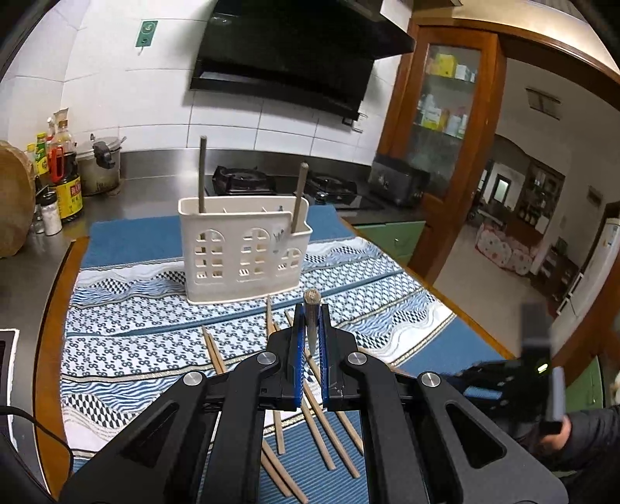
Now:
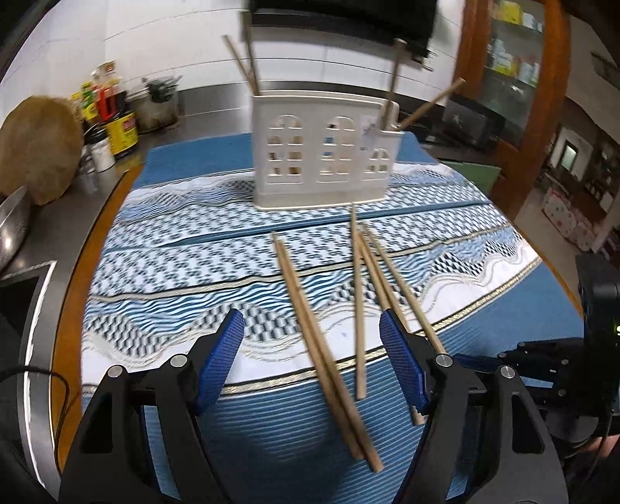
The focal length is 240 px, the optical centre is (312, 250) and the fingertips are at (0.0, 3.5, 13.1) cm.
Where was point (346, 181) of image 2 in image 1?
[261, 278]
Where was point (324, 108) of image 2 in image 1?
[240, 222]
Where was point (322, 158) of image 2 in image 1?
[240, 263]
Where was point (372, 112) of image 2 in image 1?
[282, 220]
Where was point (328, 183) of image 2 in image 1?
[247, 282]
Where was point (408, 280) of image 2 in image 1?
[316, 361]
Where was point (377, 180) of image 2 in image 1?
[289, 274]
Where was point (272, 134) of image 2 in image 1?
[198, 245]
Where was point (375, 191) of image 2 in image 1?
[289, 282]
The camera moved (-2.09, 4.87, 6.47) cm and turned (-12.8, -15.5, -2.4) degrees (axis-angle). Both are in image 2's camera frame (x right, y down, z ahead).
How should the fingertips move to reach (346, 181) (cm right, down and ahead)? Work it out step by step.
Same point in image 1: (261, 278)
Lens distortion: too large to triangulate
Depth by eye ≈ 29.4 cm
Right of the camera ≈ 4.3 cm
Down from the camera ≈ -8.8 cm
Offset = (right, down, depth) − fingertips = (4.3, -8.8, 29.4) − (0.0, 3.5, 13.1) = (4.3, -12.3, 16.3) cm
Would the fingertips close on that exact spot? no
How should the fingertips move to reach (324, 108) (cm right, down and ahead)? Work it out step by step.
Same point in image 1: (240, 222)
Lens distortion: too large to triangulate
Depth by eye ≈ 21.9 cm
Right of the camera ≈ 1.2 cm
Down from the camera ≈ -14.9 cm
Offset = (right, down, depth) − fingertips = (1.2, -14.9, 21.9) − (0.0, 3.5, 13.1) = (1.2, -18.4, 8.8) cm
Would the fingertips close on that exact spot? no
